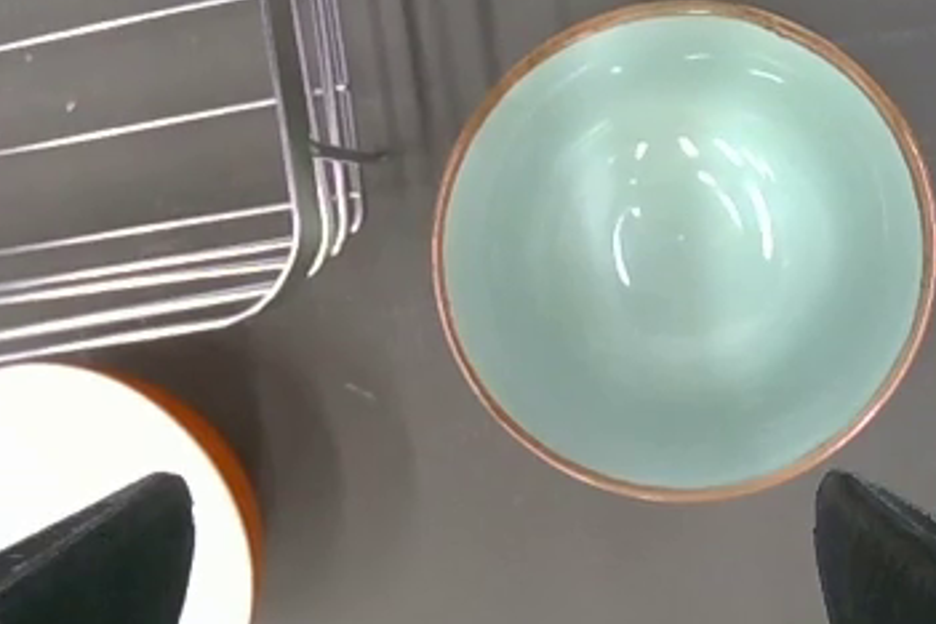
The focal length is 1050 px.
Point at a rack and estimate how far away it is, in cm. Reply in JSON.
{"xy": [14, 86], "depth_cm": 33.6}
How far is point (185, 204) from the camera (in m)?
0.333
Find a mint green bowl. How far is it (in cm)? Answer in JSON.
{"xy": [684, 233], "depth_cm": 30.2}
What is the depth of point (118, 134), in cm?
33.3
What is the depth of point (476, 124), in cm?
24.9
